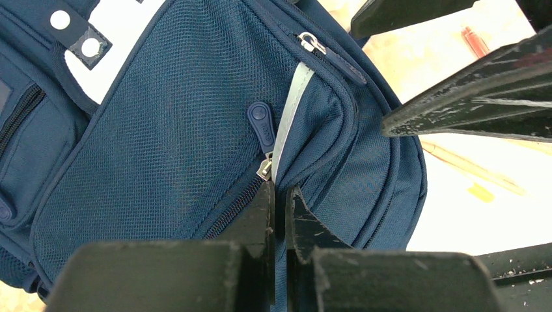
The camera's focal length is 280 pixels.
The distance from the camera to the point at 40,129 comes out to 0.210 m.
The actual distance between the point at 167,82 and the point at 16,277 is close to 0.205 m.
In the real scene, the point at 497,55 and the point at 40,129 are separated by 0.280 m, point to point.
The actual distance between the point at 481,249 and the point at 113,83 is close to 0.403 m.
The picture puts the point at 209,155 at a depth of 0.162 m.
Checking the point at 167,82 against the point at 16,277, the farther from the camera turns out to be the point at 16,277.
Relative to the camera, the point at 113,83 sits at a depth of 0.178 m.
